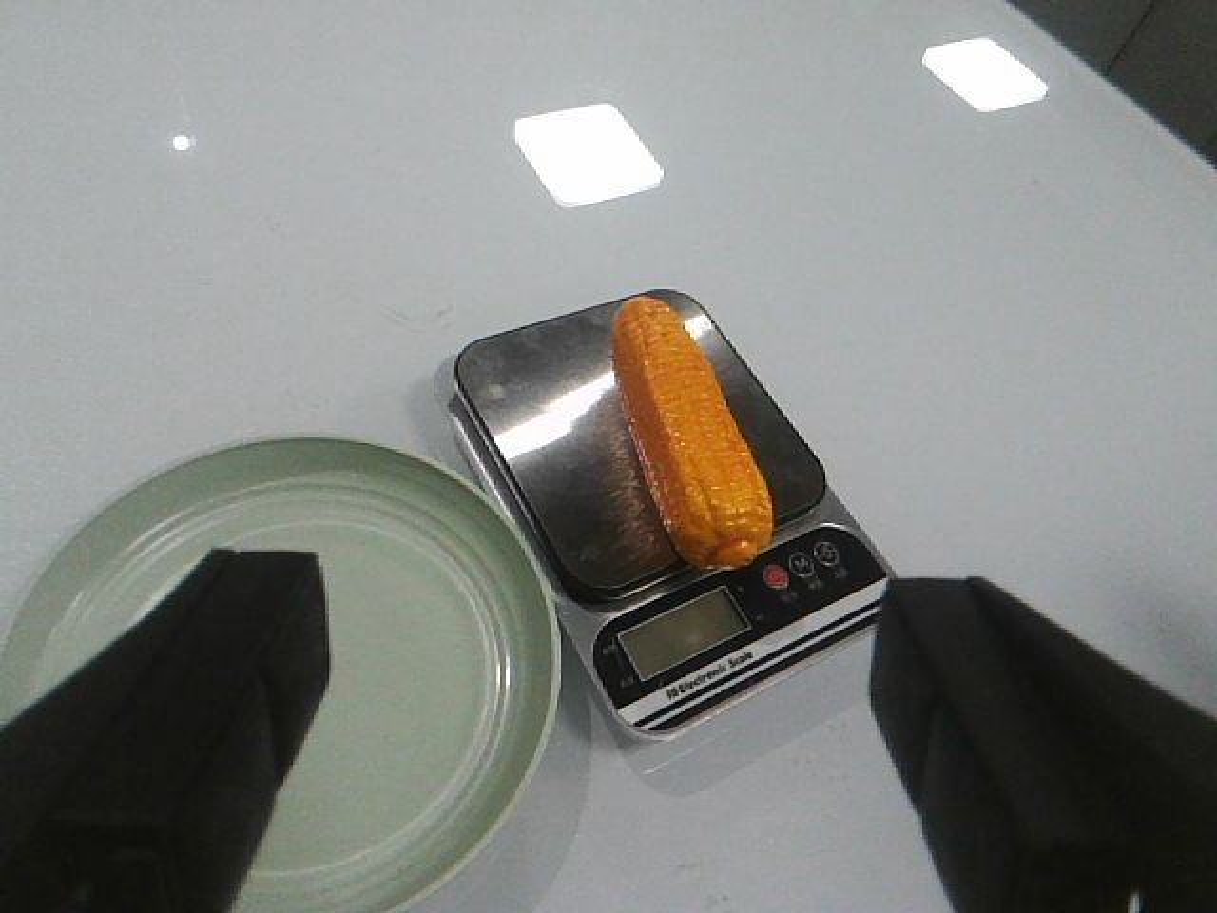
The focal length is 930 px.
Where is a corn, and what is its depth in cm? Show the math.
Location: (708, 485)
Edge pixels: (639, 452), (732, 412)
Span in pixels = sqrt((732 - 639)^2 + (452 - 412)^2) = 101 px
Physical span: about 4.3 cm
Distance from the camera = focal length * physical span / span in pixels = 930 * 4.3 / 101 = 39.6 cm
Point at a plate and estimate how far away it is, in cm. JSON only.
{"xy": [428, 733], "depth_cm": 35.4}
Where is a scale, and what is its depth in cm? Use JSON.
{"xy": [674, 638], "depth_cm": 38.1}
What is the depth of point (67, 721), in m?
0.078
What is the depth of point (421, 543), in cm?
40.1
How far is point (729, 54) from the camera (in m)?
0.709
